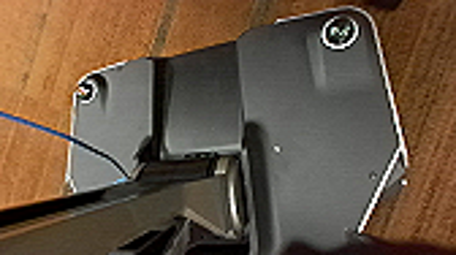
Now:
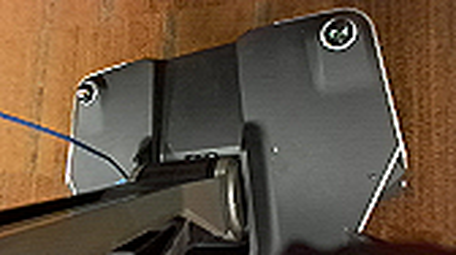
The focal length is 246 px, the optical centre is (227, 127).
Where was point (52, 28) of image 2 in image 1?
out of view
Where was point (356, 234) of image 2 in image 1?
on the gripper
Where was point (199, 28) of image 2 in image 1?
[233, 12]
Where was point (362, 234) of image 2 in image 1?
on the gripper
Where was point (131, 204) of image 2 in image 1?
on the gripper
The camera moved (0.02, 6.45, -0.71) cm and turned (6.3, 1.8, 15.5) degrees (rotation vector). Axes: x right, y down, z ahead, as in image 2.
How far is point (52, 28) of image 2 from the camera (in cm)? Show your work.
Match in image 1: out of view, so can't triangulate
Depth ≈ 104.5 cm
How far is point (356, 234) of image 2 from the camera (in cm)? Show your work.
Match in image 1: it moves with the camera, so can't triangulate
Depth ≈ 34.4 cm
